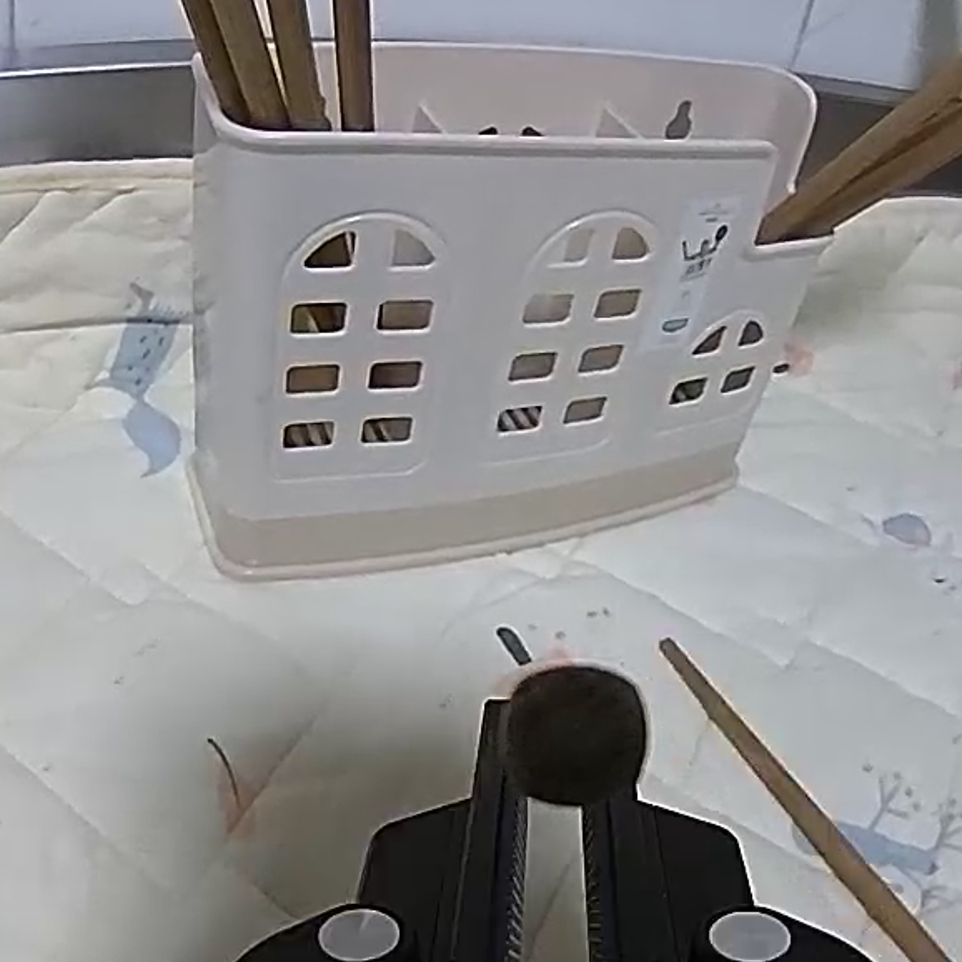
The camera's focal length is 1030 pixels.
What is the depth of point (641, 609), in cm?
32.1
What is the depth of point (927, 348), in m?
0.487
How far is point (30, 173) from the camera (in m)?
0.298
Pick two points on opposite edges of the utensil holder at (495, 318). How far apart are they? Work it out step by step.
True size: about 15.5 cm
Opposite edges: (505, 548), (511, 48)
Size in pixels = sqrt((511 - 505)^2 + (548 - 48)^2) = 500 px
